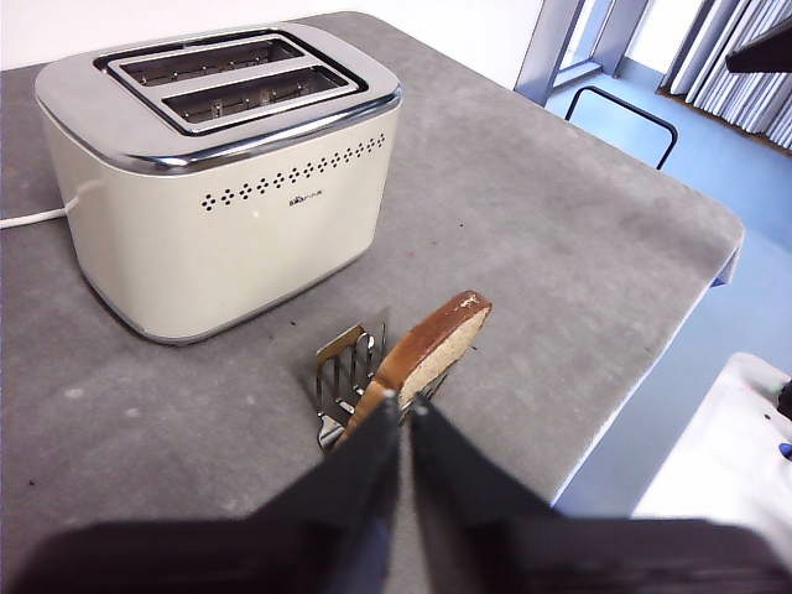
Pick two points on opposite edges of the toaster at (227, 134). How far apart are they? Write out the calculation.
Real span ≈ 22.3 cm
Edges: (205, 35), (267, 307)
Apparent span = sqrt((267 - 205)^2 + (307 - 35)^2) = 279 px
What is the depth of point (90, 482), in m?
0.367
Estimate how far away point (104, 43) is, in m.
0.780
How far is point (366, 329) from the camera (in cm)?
50.8
